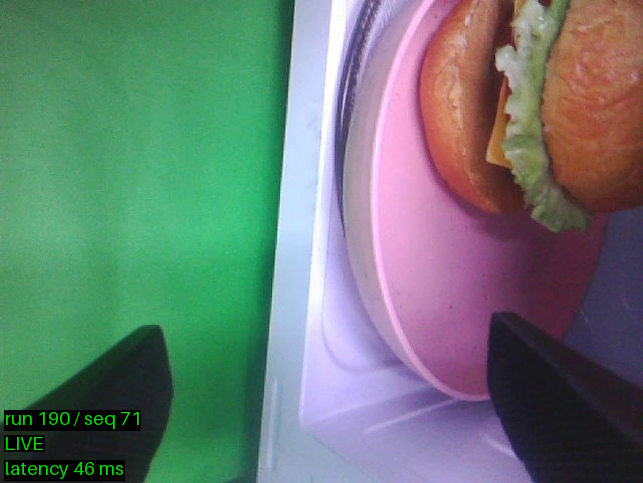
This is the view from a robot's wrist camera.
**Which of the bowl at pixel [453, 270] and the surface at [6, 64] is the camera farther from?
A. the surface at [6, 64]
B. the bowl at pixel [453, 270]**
B.

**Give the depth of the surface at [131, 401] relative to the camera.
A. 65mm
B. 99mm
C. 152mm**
B.

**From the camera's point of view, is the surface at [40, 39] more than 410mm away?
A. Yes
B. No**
B.

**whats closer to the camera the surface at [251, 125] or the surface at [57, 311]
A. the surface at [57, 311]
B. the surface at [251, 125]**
A.

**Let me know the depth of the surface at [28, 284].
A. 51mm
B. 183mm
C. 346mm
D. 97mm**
B.

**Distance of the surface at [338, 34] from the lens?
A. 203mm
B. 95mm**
A.

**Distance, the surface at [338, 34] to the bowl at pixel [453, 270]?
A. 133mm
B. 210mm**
A.

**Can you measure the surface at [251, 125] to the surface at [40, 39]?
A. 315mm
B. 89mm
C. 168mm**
B.

